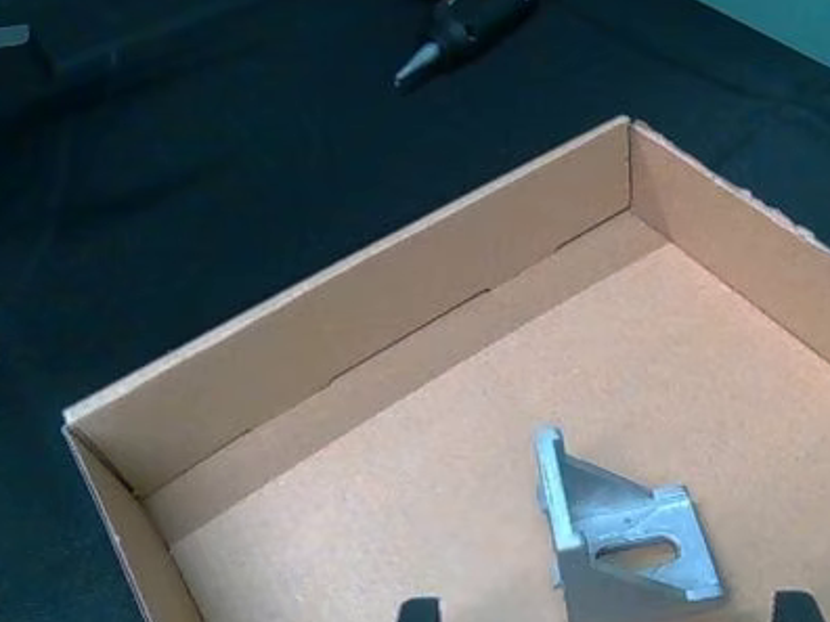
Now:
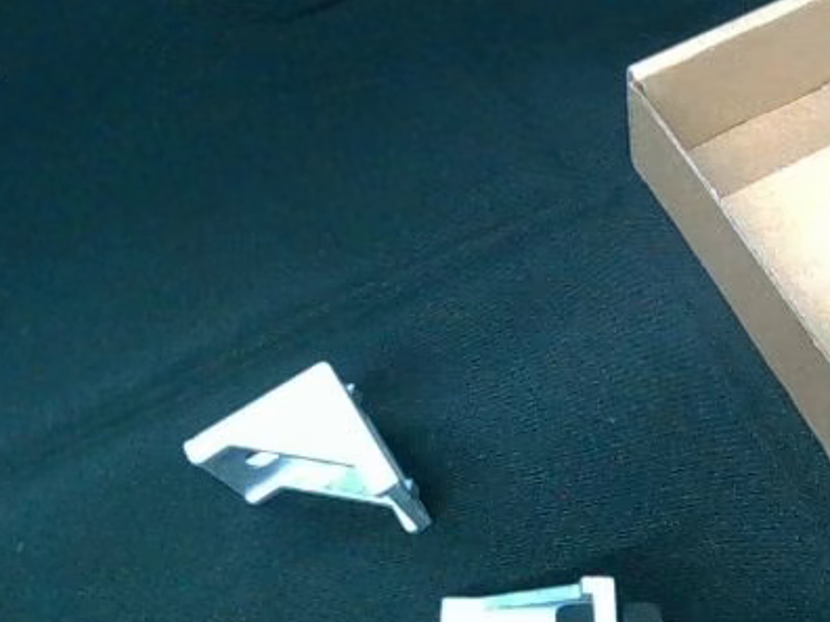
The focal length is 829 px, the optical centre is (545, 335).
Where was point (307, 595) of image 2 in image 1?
out of view
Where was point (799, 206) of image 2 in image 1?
[288, 515]
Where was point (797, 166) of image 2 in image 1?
[292, 472]
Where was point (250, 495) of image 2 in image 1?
out of view
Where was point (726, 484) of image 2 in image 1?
out of view
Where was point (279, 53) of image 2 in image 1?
out of view
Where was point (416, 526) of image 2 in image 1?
out of view
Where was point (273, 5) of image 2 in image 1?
out of view
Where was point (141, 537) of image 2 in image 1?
out of view
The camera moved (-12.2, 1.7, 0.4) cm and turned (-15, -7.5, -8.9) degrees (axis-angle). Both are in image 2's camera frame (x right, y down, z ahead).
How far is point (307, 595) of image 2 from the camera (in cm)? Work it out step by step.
Same point in image 1: out of view, so can't triangulate
Depth by eye ≈ 21.3 cm
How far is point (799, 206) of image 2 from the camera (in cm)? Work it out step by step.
Same point in image 1: (288, 515)
Lens distortion: small
With the camera's turn undone = (288, 515) rotated by (15, 7.5, 8.9) degrees = (399, 262)
Parallax in x = 399 − 799 = -400 px
Pixels from centre = 399 − 545 = -146 px
Depth = (focal length × move right − pixels from centre × move ahead) ÷ parallax = (829 × (-12.2) − (-146) × 0.4) ÷ (-400) = (-10113.8 − (-58.4)) ÷ (-400) = -10055.4 ÷ (-400) = 25.1 cm
